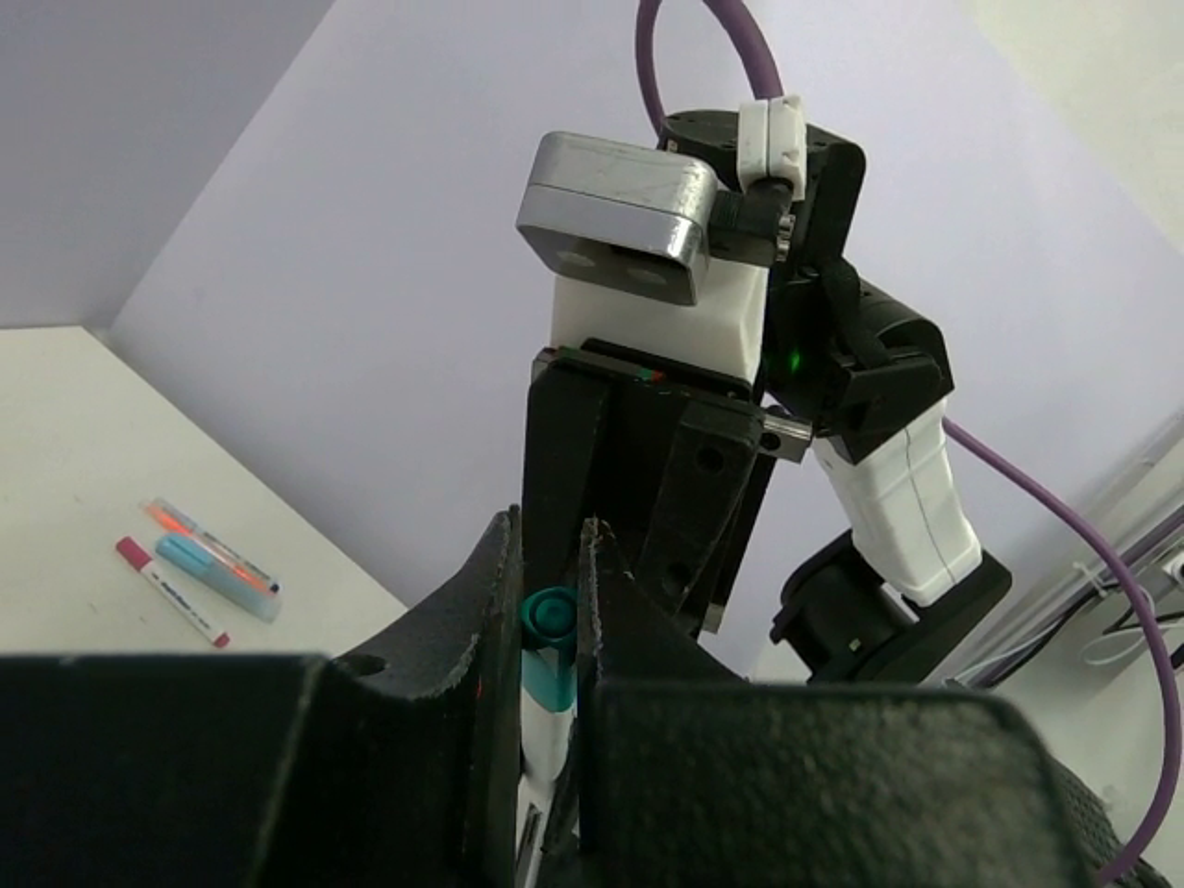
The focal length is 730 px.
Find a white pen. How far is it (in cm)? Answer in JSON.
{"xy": [124, 546], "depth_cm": 59.7}
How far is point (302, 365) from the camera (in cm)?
83.7
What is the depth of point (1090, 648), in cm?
69.3
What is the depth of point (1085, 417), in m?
0.809
